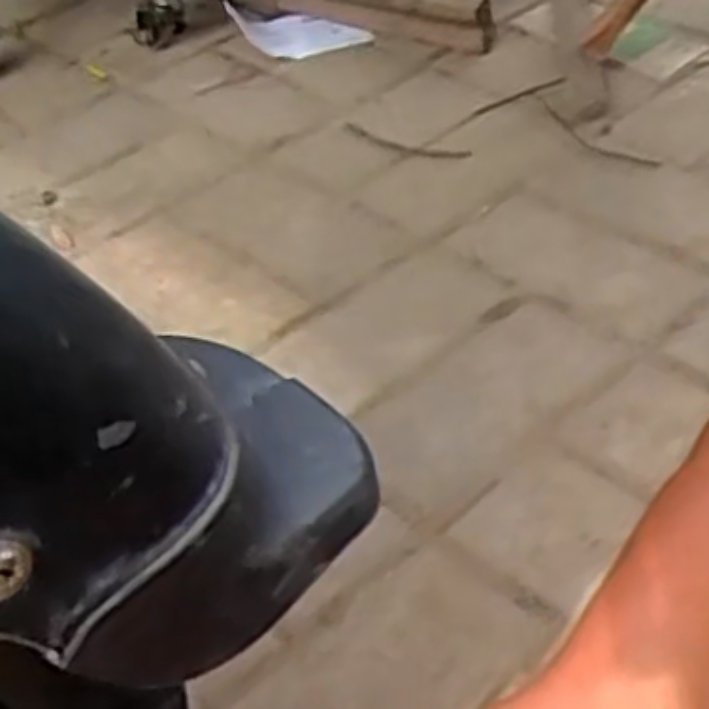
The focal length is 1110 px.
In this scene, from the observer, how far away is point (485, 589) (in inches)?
23.04

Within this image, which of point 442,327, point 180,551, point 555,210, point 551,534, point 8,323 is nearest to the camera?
point 8,323

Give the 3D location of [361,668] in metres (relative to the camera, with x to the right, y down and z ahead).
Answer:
(0.003, 0.159, 0.560)

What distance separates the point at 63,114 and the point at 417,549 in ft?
2.004

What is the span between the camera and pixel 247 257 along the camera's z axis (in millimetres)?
848

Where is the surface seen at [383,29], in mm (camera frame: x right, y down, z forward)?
(29, -309, 1080)

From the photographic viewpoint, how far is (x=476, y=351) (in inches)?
28.94

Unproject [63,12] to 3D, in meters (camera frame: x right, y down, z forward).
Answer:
(-0.303, -0.359, 1.234)

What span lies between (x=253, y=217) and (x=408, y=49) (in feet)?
0.939

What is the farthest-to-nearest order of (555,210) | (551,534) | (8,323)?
1. (555,210)
2. (551,534)
3. (8,323)

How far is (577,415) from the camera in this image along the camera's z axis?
0.672 m

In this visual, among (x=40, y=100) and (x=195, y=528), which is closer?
(x=195, y=528)

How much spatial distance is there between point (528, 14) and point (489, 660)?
2.423 ft

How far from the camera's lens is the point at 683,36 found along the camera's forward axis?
1018 millimetres

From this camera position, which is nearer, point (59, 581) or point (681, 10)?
point (59, 581)

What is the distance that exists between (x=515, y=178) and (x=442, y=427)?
0.934ft

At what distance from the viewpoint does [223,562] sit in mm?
248

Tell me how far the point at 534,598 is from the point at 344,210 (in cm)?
39.8

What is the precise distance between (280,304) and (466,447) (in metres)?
0.199

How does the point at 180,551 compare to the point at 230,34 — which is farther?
the point at 230,34

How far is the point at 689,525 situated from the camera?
259 millimetres

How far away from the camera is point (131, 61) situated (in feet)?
3.705

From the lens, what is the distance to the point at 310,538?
0.907 feet
